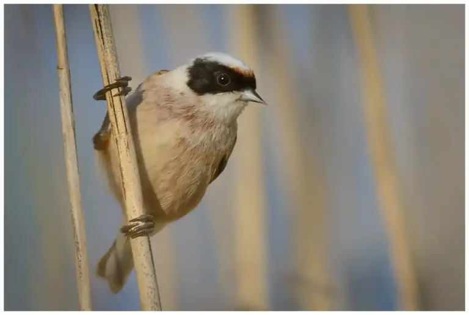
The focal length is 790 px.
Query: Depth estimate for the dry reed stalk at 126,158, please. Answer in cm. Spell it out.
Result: Twenty-six centimetres.
